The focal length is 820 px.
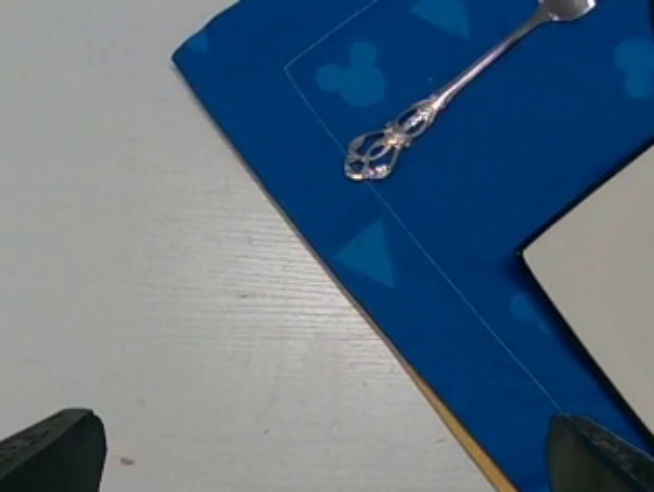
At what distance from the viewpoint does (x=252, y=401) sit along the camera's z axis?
1.340 feet

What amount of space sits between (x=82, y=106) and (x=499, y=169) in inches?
8.75

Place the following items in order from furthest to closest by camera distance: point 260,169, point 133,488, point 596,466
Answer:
point 260,169, point 133,488, point 596,466

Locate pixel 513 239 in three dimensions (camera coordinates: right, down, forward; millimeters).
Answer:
(96, -3, 420)

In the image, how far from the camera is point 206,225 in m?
0.429

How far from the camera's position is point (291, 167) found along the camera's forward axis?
0.433 m

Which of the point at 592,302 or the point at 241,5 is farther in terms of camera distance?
the point at 241,5

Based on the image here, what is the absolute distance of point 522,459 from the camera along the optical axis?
394 mm

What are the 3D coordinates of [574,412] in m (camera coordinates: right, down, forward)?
(0.124, 0.083, 0.399)

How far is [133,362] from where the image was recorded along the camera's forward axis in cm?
41.5

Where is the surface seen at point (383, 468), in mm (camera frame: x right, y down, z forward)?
(28, 111, 399)

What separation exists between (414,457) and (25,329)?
0.686 ft

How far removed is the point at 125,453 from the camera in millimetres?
405

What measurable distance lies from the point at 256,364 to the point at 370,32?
7.33 inches

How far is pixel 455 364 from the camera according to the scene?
0.406 metres

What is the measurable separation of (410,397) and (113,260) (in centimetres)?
16.8

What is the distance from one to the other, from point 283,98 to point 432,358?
0.157m

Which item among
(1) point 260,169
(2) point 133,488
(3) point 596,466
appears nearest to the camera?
(3) point 596,466

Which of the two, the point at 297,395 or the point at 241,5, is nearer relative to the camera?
the point at 297,395

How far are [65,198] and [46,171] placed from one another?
1.8 cm

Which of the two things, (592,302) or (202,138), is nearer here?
(592,302)

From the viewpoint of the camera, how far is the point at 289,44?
17.63 inches

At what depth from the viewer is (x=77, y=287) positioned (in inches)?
16.69
